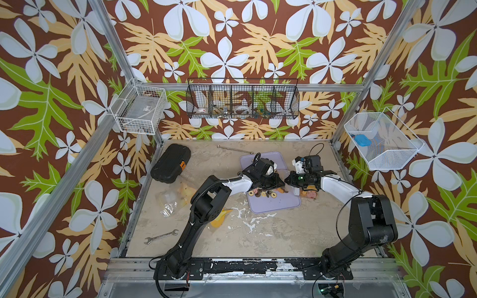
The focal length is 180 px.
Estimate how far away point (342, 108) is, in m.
1.079
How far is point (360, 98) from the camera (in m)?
1.001
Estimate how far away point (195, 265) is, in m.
0.770
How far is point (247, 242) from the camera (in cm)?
83.3
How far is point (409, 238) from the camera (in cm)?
71.1
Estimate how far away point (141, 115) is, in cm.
83.6
